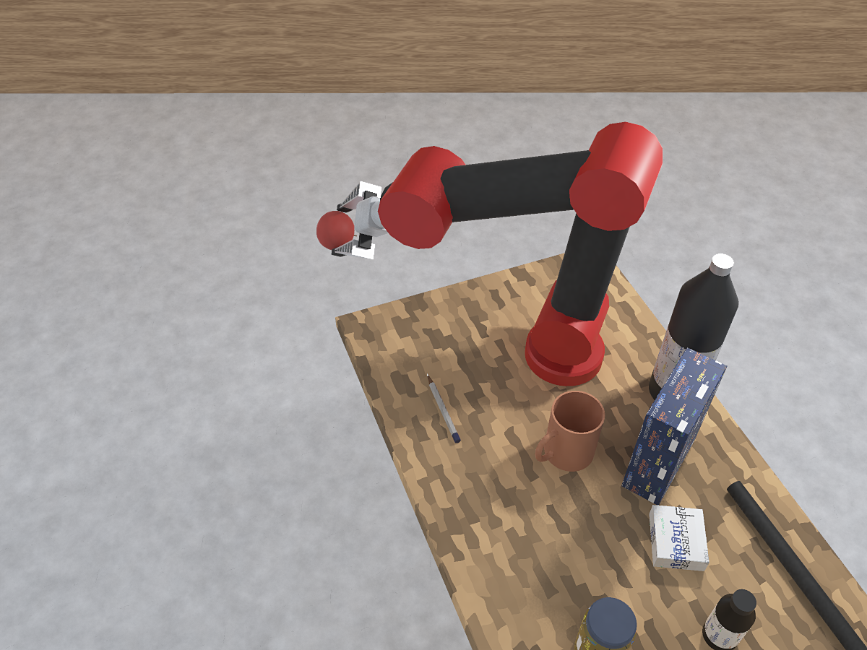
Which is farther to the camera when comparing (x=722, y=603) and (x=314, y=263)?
(x=314, y=263)

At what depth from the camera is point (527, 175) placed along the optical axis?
116.3cm

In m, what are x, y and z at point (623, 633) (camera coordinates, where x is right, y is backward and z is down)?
(0.240, -1.052, 0.388)

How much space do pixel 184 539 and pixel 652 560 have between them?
1.410 m

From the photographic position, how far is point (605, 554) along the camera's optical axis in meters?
1.240

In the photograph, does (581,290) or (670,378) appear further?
(581,290)

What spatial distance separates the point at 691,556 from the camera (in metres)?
1.207

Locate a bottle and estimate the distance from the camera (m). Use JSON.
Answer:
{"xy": [730, 620], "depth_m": 1.085}

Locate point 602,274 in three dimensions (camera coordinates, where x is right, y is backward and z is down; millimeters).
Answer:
(258, -1271, -76)

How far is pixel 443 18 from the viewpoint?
10.959ft

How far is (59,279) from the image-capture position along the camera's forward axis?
2843mm

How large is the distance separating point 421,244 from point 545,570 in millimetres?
512

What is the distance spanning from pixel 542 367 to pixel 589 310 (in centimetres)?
15.0

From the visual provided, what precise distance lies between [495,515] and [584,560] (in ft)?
0.481

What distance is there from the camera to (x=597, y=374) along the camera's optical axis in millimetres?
1462

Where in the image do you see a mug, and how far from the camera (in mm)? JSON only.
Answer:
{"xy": [566, 442], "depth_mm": 1276}

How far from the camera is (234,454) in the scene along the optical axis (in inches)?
94.17

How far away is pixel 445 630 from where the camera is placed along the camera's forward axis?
206.3 centimetres

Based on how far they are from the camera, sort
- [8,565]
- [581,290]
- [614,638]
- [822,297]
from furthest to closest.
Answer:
1. [822,297]
2. [8,565]
3. [581,290]
4. [614,638]
